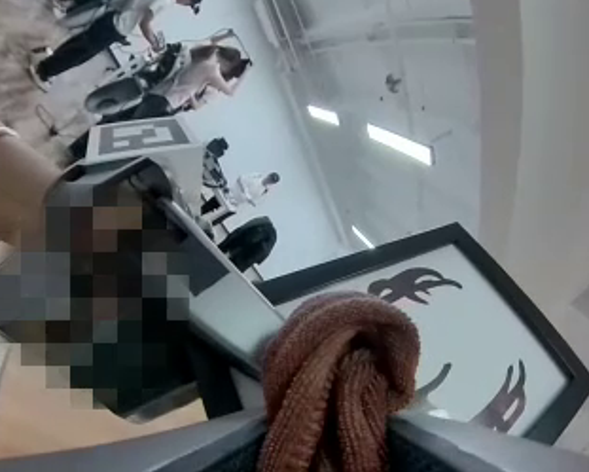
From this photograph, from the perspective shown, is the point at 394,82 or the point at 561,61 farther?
the point at 394,82

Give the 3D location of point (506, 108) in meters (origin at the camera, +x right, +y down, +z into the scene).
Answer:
(0.820, -0.530, 0.920)

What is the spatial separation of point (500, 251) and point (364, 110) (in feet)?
14.05

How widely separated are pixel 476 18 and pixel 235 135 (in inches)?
235.99

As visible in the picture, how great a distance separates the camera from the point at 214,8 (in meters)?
4.84

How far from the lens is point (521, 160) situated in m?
0.98

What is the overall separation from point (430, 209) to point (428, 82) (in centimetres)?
222.9

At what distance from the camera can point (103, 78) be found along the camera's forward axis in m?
4.36

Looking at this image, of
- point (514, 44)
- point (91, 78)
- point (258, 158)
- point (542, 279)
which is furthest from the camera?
point (258, 158)

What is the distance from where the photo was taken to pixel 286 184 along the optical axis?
23.526 ft

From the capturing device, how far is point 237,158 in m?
6.59

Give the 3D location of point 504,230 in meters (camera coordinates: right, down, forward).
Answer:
(1.073, -0.050, 1.246)

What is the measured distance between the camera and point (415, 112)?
12.161 ft

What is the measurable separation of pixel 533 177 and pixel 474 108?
2.15 meters

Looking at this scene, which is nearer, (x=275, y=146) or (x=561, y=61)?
(x=561, y=61)

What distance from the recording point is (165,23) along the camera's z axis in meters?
4.67

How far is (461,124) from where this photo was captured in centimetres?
300.5
